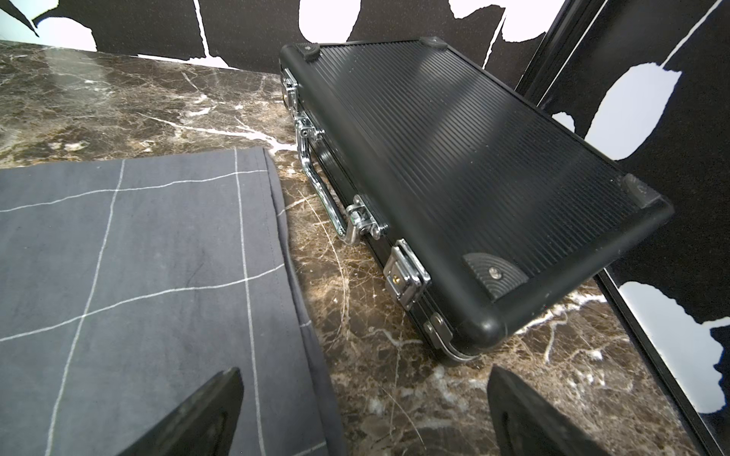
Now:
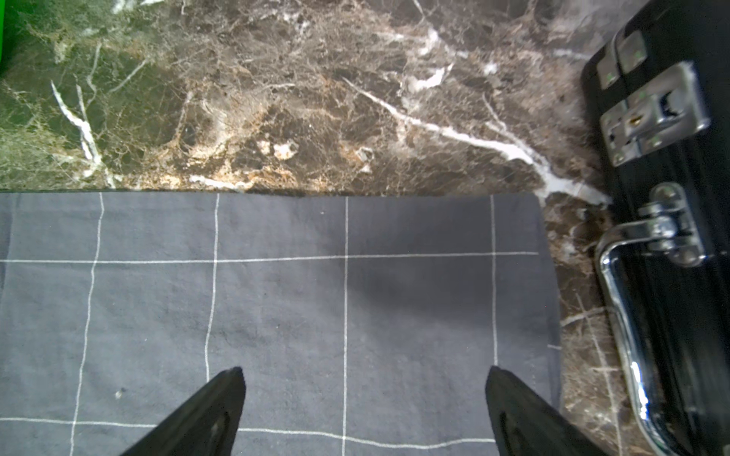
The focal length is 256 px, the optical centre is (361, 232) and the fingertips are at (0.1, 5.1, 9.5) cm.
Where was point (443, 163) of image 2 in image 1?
[208, 143]
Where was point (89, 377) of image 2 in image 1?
out of view
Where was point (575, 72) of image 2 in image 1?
[285, 107]
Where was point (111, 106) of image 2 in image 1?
out of view
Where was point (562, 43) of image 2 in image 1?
[278, 98]
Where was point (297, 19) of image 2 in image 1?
[105, 90]
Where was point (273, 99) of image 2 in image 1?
[73, 122]
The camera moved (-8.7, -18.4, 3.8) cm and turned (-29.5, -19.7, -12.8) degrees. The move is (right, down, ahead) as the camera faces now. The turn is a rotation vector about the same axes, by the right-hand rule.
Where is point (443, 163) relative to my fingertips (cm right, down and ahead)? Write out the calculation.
In image 1: (208, 143)
Lens distortion: small
With the camera's turn undone = (208, 143) rotated by (29.5, 19.7, 12.8) degrees = (319, -62)
Disparity in y = -62 - 163 = -225 px
Pixels from centre = -62 - 232 = -294 px
Depth = (focal length * move down - pixels from centre * move ahead) / disparity = (256 * (-18.4) - (-294) * 3.8) / (-225) = (-4710.4 - (-1117.2)) / (-225) = -3593.2 / (-225) = 16.0 cm
Right of the camera: about 5.2 cm
Down from the camera: about -4.0 cm
Offset = (right, down, depth) - fingertips = (5.2, -4.0, 16.0) - (0.1, 5.1, 9.5) = (5.1, -9.1, 6.5) cm
Between the fingers? no
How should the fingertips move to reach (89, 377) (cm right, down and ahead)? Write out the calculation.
In image 1: out of view, so can't triangulate
Estimated depth: about 17.4 cm
Right of the camera: about -18.6 cm
Down from the camera: about 9.2 cm
Offset = (right, down, depth) - fingertips = (-18.6, 9.2, 17.4) - (0.1, 5.1, 9.5) = (-18.7, 4.1, 7.9) cm
Between the fingers? no
